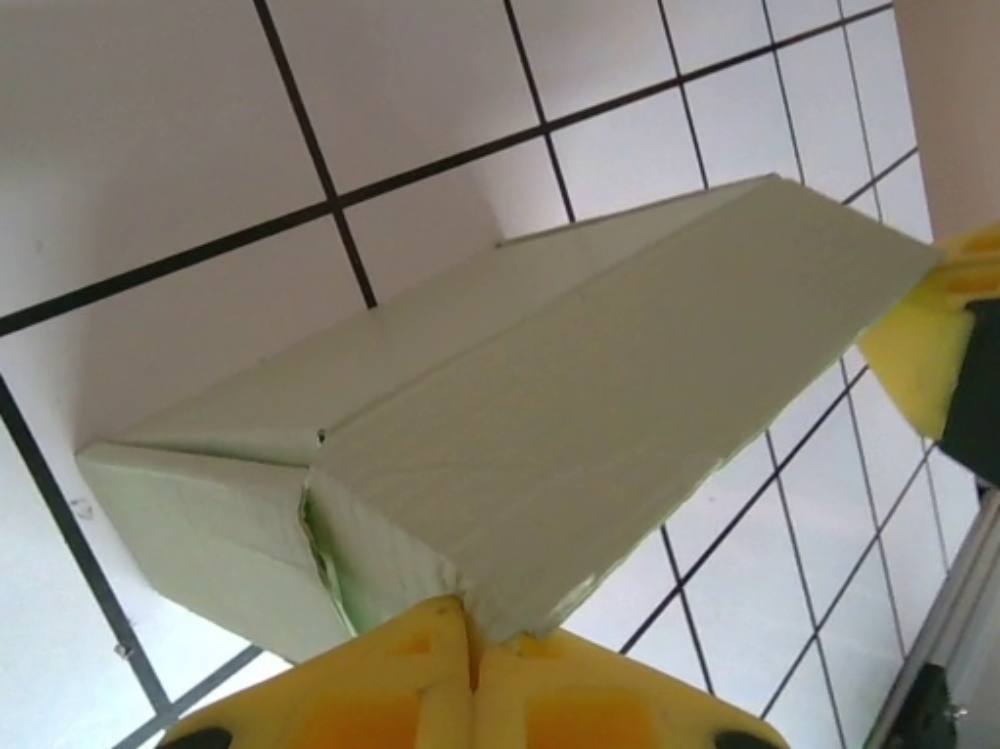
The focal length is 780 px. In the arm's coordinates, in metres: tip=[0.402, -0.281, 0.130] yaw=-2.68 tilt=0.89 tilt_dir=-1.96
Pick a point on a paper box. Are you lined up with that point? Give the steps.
Paper box: at (486, 435)
Where the gripper would land, going straight down: (302, 597)
Offset right in the picture ≈ 0.012 m
Offset up in the picture ≈ 0.026 m
Picture right, in the arm's axes = (cos(yaw), sin(yaw)) = (cos(-2.68), sin(-2.68)) = (-0.895, -0.445)
Picture up, in the arm's axes = (-sin(yaw), cos(yaw)) = (0.445, -0.895)
Move = offset right × picture right + offset up × picture up = 0.012 × (-0.895, -0.445) + 0.026 × (0.445, -0.895) = (0.001, -0.029) m
Target = tip + move = (0.402, -0.281) + (0.001, -0.029) = (0.403, -0.310) m
Distance to move = √(0.001² + (-0.029)²) = 0.029 m
Lined up (within 0.02 m)? 0.029 ≥ 0.02, so no
